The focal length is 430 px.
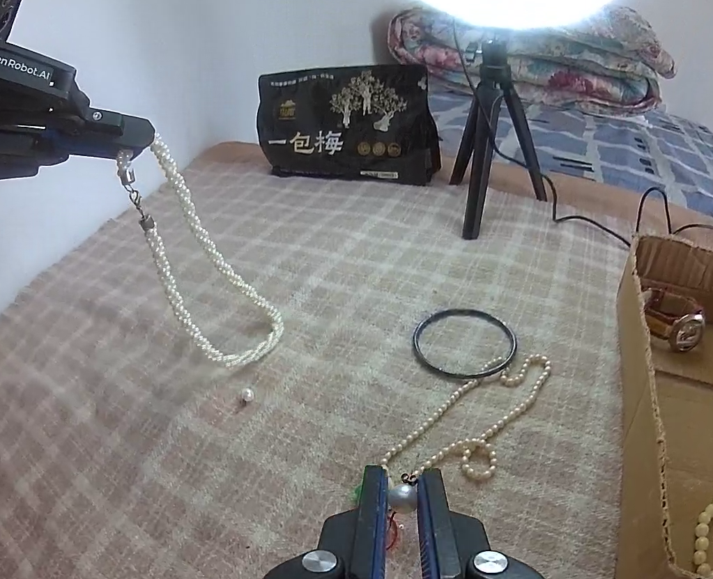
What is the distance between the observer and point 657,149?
0.72m

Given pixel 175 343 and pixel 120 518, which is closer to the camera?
pixel 120 518

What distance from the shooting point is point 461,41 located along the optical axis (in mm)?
974

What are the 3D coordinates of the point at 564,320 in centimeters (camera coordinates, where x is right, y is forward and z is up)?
(15.3, 29.2, -1.9)

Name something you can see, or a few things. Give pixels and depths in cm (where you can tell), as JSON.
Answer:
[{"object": "twisted pearl necklace", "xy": [174, 297]}, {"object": "thin pearl strand", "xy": [527, 404]}, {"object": "checked blanket", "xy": [113, 439], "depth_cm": 24.7}, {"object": "wristwatch", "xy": [681, 328], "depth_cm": 23.4}, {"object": "silvery bead", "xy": [400, 497]}, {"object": "open cardboard box", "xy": [642, 412], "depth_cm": 16.9}]

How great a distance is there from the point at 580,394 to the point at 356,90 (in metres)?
0.42

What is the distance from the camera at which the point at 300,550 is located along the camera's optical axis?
18.0 cm

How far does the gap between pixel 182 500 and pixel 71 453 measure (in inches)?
4.32

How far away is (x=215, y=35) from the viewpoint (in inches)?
24.93

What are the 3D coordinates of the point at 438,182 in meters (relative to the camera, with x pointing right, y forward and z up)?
(0.099, 0.515, 0.135)

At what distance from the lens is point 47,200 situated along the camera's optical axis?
0.46 meters

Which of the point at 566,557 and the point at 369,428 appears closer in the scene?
the point at 566,557

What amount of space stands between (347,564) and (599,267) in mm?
362

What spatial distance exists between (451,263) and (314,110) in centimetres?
29.5

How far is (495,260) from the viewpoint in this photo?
1.176 ft

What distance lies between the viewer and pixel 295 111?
0.53 meters

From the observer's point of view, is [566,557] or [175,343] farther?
[175,343]

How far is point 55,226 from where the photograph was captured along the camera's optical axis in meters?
0.48
